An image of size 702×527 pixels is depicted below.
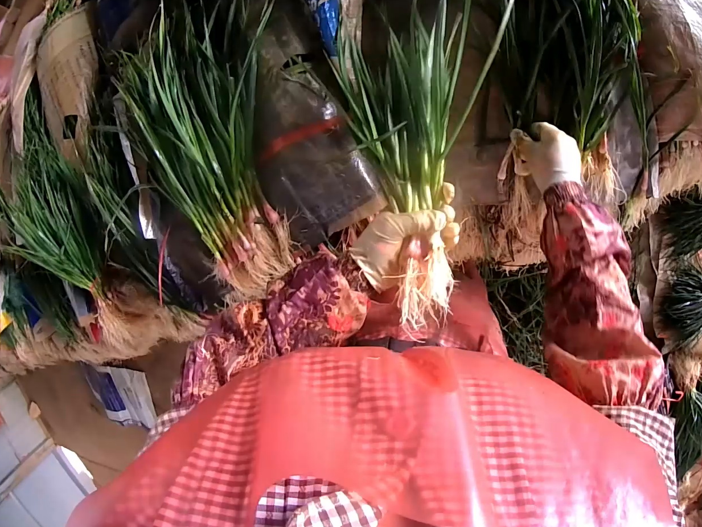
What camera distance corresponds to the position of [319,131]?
0.488 metres

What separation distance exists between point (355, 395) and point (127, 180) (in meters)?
0.614

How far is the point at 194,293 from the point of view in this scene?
0.602 m

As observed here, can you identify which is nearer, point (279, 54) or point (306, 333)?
point (306, 333)

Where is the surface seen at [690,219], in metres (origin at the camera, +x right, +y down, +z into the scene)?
(1.413, -0.168, 0.938)

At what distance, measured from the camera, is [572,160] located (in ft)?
1.208

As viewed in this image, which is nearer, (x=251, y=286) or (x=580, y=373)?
(x=580, y=373)

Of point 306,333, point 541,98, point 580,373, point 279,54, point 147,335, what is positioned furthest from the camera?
point 147,335

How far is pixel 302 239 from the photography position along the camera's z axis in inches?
22.52

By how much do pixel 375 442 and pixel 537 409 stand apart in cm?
11.8

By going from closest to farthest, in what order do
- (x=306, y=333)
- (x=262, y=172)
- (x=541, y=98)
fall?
1. (x=306, y=333)
2. (x=541, y=98)
3. (x=262, y=172)

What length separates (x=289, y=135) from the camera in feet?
1.648

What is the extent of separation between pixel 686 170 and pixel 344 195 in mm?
610

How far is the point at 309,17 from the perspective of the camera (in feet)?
1.525

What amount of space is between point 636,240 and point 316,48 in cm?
140.7

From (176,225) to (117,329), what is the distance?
42.9 centimetres

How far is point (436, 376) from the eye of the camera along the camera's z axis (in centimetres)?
24.1

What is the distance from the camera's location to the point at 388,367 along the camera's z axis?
24.6cm

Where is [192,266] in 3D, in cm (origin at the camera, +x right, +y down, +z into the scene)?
(-29.1, 0.8, 59.0)

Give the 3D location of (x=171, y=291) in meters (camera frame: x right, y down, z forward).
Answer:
(-0.372, 0.060, 0.652)

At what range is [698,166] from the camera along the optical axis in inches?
14.77

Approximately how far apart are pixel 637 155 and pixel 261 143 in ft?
1.975

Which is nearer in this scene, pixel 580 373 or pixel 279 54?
pixel 580 373
